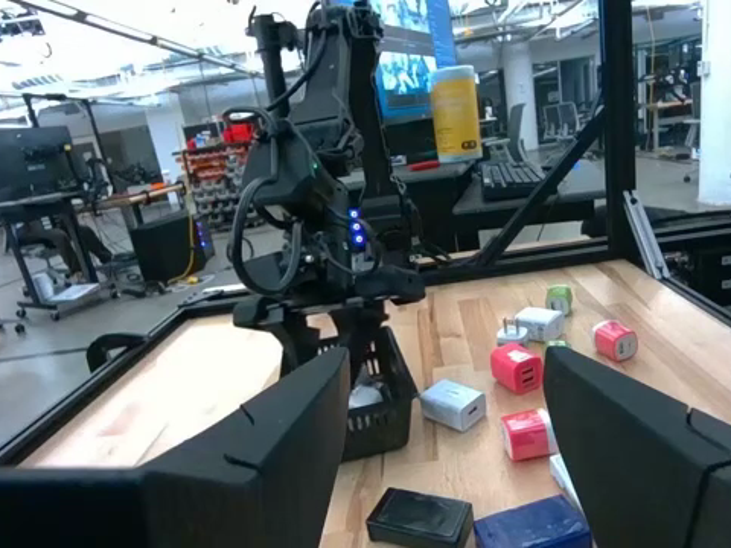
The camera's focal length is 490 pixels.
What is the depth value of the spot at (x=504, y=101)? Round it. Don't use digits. three hundred ninety-eight centimetres
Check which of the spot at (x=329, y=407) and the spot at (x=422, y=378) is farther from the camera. the spot at (x=422, y=378)
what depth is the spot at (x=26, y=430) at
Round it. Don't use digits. fifty-two centimetres
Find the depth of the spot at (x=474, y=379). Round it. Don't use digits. forty-eight centimetres
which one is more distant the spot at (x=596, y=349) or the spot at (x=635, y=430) the spot at (x=596, y=349)
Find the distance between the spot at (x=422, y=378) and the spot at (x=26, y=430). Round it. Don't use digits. forty centimetres
